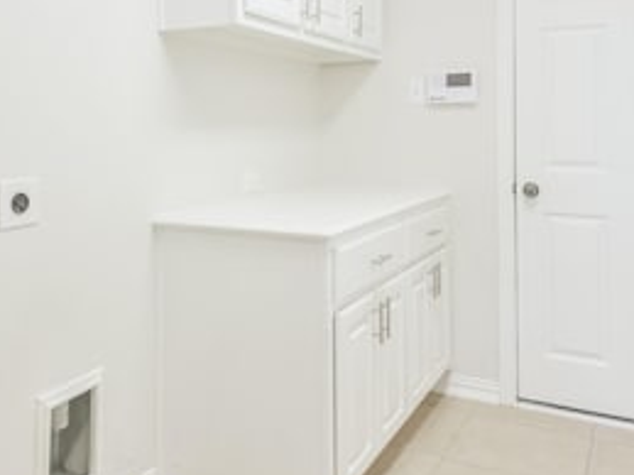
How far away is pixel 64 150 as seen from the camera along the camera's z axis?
73.4 inches

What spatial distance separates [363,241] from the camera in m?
2.28

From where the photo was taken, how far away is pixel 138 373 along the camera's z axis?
2.26 m

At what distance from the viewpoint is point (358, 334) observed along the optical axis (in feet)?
7.39

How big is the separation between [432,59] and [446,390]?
60.1 inches

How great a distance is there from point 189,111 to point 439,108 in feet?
4.37

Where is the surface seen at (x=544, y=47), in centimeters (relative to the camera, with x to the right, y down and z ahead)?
(98, -84, 304)

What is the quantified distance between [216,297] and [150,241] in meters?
0.29

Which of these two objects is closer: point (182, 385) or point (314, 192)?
point (182, 385)

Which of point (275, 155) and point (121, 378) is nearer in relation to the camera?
point (121, 378)

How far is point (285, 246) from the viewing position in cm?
206

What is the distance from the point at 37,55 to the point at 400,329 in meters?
1.59

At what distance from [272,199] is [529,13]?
1407 mm

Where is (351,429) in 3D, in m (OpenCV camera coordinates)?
(0.09, 0.56, 2.23)

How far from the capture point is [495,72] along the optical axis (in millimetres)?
3112

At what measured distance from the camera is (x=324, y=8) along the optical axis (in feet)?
8.56

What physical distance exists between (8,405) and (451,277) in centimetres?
208

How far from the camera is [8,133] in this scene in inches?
66.1

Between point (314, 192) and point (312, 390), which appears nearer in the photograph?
point (312, 390)

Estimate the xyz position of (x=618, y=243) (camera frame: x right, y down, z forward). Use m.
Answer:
(1.23, 0.00, 3.06)

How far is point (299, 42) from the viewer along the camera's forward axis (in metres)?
2.59
